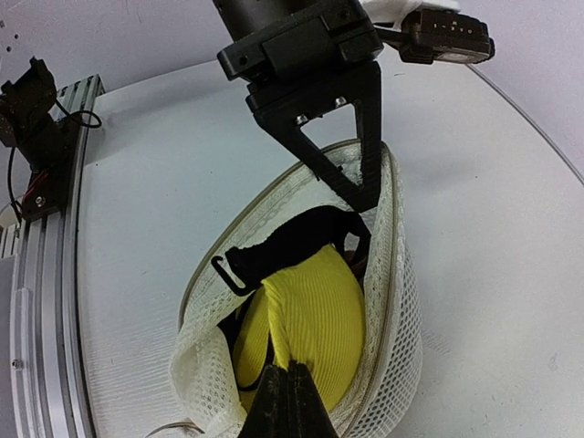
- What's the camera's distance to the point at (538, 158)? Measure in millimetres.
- 368 mm
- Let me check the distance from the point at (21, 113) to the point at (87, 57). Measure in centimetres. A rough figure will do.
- 25 cm
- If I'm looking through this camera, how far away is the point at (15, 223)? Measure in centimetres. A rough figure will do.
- 31 cm
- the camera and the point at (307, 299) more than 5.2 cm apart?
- yes
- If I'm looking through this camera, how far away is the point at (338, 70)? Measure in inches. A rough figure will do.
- 5 in
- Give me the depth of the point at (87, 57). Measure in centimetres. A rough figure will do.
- 42 cm
